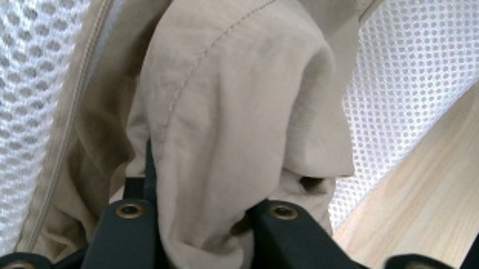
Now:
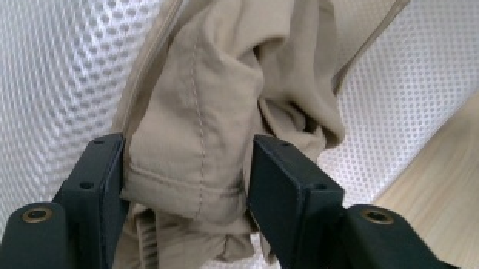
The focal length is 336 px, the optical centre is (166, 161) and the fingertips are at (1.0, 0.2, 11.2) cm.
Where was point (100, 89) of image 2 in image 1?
[30, 76]
